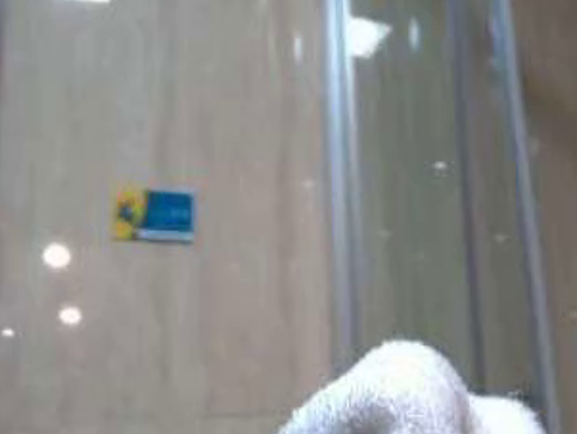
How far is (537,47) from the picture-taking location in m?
1.36

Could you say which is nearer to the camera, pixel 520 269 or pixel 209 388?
pixel 520 269

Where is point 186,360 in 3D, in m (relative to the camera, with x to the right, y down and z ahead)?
(-0.149, 0.165, 0.993)

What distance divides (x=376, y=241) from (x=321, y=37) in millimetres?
315

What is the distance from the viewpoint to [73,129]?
1044 millimetres

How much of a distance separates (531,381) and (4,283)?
0.73 m

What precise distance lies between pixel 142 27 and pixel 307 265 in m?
0.40

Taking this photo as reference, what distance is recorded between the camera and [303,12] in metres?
1.20

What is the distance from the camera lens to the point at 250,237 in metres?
1.07

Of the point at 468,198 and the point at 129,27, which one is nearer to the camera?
the point at 468,198

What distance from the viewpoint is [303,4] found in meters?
1.20

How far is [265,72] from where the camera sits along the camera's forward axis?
3.770ft

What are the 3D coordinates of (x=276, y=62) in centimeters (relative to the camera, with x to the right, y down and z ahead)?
(-1.3, -20.8, 116.0)

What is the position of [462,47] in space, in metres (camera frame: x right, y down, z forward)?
(0.222, -0.161, 0.773)

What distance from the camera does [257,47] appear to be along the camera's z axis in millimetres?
1157

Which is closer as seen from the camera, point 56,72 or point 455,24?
point 455,24

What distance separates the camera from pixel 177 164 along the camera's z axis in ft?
3.51

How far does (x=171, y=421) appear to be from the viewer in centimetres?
96.5

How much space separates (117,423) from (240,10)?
22.33 inches

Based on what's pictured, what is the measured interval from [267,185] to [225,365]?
0.24 meters

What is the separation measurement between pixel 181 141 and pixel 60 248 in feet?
0.73
